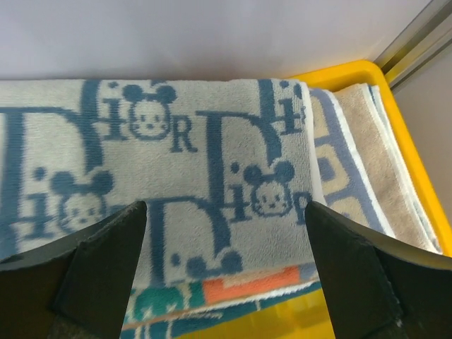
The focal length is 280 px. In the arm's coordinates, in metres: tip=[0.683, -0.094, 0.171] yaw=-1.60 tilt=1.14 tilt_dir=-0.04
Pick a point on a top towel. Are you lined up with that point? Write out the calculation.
Top towel: at (198, 155)
Going straight down, the gripper lands at: (224, 215)
Gap right in the picture ≈ -0.018 m
Gap up in the picture ≈ 0.039 m
Picture right, in the arm's axes = (cos(yaw), sin(yaw)) = (cos(-1.60), sin(-1.60)) = (-0.029, -1.000)
Picture up, in the arm's axes = (-sin(yaw), cos(yaw)) = (1.000, -0.029)
Move = gap right × picture right + gap up × picture up = -0.018 × (-0.029, -1.000) + 0.039 × (1.000, -0.029) = (0.040, 0.017) m
Goal = tip + move = (0.683, -0.094) + (0.040, 0.017) = (0.723, -0.077) m
Length of the move = √(0.040² + 0.017²) = 0.043 m
Lined up (within 0.02 m)? 0.043 ≥ 0.02, so no
